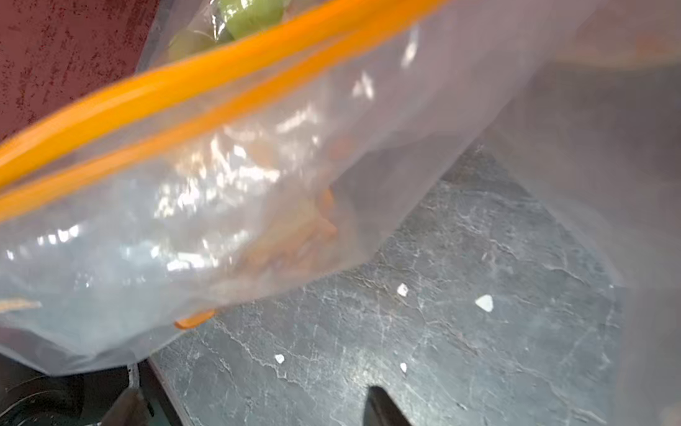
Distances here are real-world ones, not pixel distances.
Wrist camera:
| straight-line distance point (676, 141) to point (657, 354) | 9.1 centimetres |
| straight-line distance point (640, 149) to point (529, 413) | 13.5 centimetres |
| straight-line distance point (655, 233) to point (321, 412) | 21.6 centimetres |
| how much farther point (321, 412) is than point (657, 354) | 8.4 centimetres |
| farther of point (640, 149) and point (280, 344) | point (280, 344) |
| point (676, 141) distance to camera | 23.1 centimetres |
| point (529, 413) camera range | 25.0 centimetres |
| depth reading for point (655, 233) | 23.2 centimetres |
